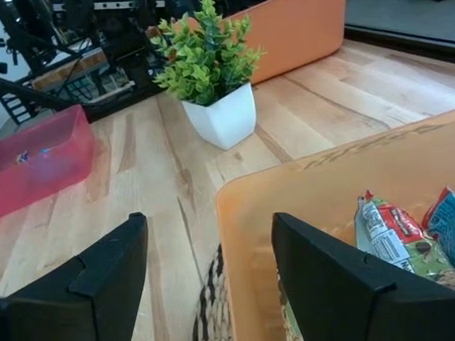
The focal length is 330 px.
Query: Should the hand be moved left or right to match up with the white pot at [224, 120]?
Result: right
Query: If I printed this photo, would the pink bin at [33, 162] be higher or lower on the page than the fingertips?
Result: higher
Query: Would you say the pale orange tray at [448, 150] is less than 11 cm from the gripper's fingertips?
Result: no
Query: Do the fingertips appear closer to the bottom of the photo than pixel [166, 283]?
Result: no
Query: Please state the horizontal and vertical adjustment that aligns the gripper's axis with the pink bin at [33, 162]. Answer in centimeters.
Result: left: 23 and down: 10
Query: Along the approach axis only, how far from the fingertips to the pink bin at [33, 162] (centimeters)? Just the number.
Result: 35
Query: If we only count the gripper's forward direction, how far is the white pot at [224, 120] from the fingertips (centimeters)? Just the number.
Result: 29
